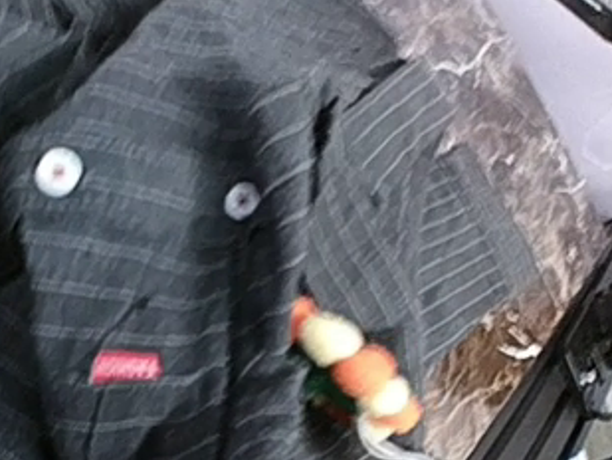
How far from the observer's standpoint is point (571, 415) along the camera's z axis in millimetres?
487

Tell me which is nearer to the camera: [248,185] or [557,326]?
[248,185]

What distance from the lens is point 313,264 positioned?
0.249 metres

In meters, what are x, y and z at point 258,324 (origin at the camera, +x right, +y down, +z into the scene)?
(-0.014, 0.028, 0.200)

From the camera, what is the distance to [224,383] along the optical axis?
19.2cm

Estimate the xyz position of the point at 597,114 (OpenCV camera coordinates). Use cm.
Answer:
(32.5, -13.1, 70.6)

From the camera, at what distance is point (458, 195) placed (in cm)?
45.5

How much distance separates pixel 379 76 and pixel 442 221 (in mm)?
128

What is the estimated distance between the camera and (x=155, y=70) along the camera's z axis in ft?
0.704

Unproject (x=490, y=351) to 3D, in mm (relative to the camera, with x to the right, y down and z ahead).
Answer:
(122, 77, 431)

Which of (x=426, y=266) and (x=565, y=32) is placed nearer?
(x=426, y=266)

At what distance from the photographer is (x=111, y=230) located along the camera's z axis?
0.177 meters

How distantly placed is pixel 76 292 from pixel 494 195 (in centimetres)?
39.5

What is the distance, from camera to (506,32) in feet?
2.379

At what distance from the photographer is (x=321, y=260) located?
25.4 cm

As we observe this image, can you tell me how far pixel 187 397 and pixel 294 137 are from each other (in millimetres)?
89

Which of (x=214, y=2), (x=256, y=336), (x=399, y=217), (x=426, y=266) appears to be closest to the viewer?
(x=256, y=336)

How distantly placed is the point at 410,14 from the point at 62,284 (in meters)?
0.440

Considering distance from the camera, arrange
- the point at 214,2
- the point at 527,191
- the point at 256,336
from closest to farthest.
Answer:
the point at 256,336, the point at 214,2, the point at 527,191

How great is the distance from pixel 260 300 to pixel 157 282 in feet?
0.105

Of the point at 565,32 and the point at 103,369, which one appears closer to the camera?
the point at 103,369

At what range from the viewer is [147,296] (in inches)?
7.26

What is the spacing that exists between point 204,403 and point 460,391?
244mm
